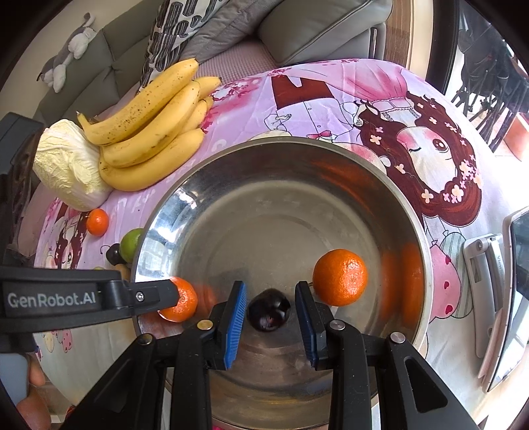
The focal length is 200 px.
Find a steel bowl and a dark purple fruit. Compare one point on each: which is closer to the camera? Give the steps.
Steel bowl: pixel (256, 214), depth ~ 18.2 cm
Dark purple fruit: pixel (268, 309), depth ~ 12.3 cm
Compare the depths: 12.3 < 18.2
Closer to the camera: dark purple fruit
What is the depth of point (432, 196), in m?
0.140
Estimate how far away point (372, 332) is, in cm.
12.1
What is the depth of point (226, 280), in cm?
16.6
